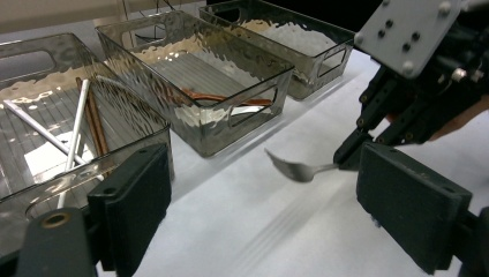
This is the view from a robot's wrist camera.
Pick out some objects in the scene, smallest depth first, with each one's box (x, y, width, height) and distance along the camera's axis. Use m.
- white plastic straw: [58, 78, 32, 131], 0.307 m
- white plastic straw: [3, 99, 101, 82], 0.324 m
- brown wooden chopstick: [76, 77, 34, 79], 0.328 m
- clear gray plastic bin: [0, 33, 174, 224], 0.355 m
- clear gray plastic bin: [97, 12, 196, 145], 0.408 m
- clear gray plastic bin: [200, 0, 154, 100], 0.497 m

